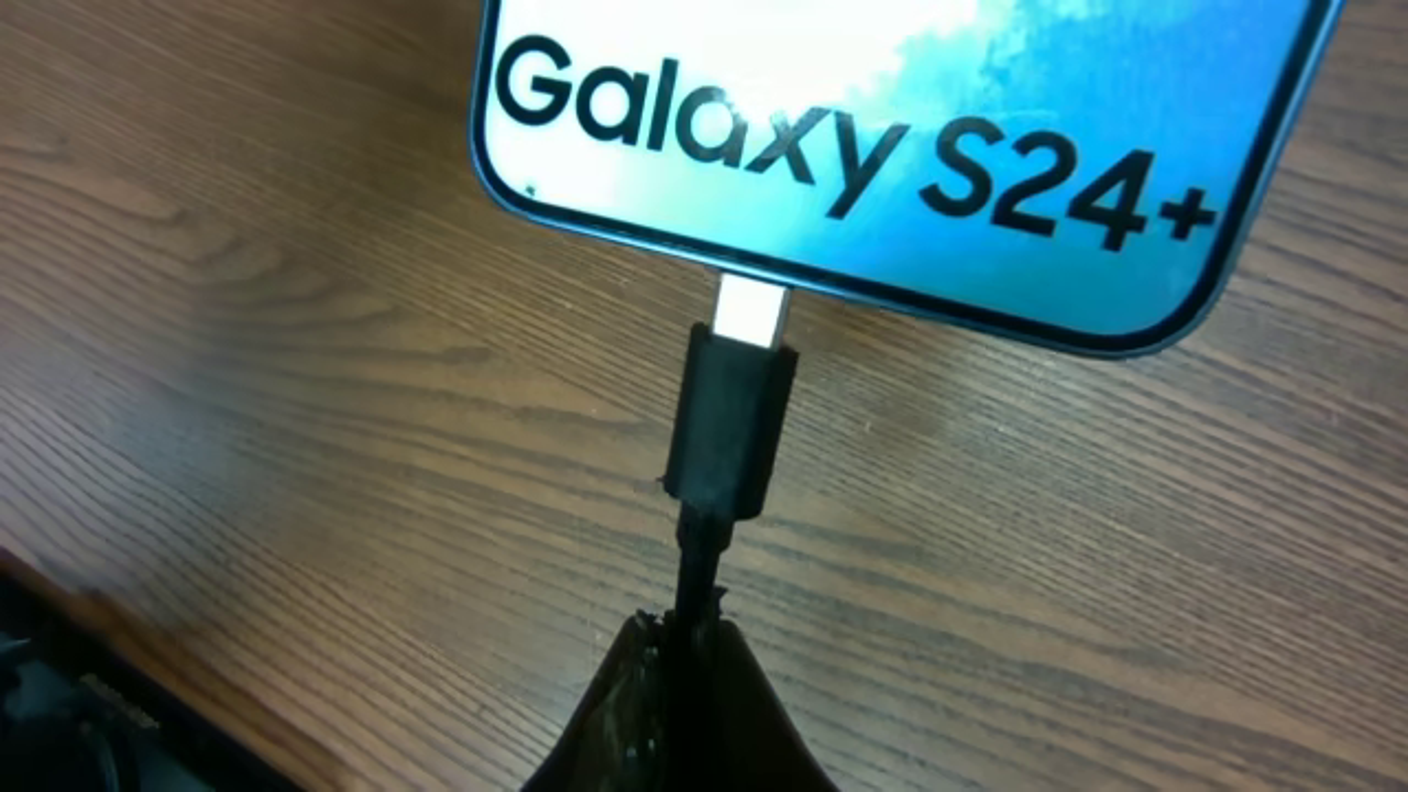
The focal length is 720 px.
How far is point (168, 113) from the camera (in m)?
0.341
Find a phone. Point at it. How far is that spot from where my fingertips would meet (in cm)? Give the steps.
Where the fingertips would meet: pixel (695, 655), depth ≈ 9.5 cm
Phone: pixel (980, 163), depth ≈ 6.4 cm
Forward = object depth - fingertip depth = 6.4 - 9.5 = -3.1 cm
Right of the fingertips ≈ 2.6 cm
Down from the fingertips ≈ -5.6 cm
Total distance = sqrt(forward^2 + right^2 + down^2) = sqrt((-3.1)^2 + 2.6^2 + (-5.6)^2) = 6.9 cm
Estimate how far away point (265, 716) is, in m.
0.308
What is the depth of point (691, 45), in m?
0.069
